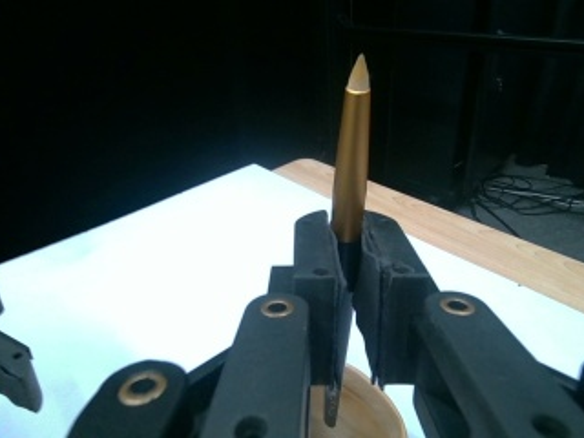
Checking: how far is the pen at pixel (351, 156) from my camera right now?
9.1 centimeters.
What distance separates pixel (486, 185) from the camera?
179.5 centimeters.
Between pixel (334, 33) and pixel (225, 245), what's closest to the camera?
Pixel (225, 245).
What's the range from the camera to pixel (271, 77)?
127.4 centimeters.
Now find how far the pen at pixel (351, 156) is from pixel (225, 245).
36.3 centimeters.
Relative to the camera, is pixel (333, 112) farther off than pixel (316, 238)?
Yes.
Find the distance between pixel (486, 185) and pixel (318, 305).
194.5 centimeters.
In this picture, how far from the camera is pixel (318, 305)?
7.7 centimeters.
